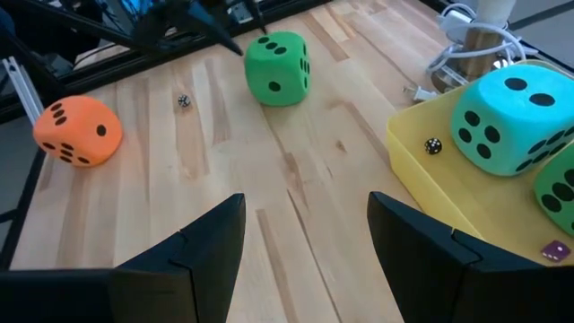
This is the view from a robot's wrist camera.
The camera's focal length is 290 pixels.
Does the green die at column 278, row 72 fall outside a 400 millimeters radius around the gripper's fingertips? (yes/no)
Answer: No
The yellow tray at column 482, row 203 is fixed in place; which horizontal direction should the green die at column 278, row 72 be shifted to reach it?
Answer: right
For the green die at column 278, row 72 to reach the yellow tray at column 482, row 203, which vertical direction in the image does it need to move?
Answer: down
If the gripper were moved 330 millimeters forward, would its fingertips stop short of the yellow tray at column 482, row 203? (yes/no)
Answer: No
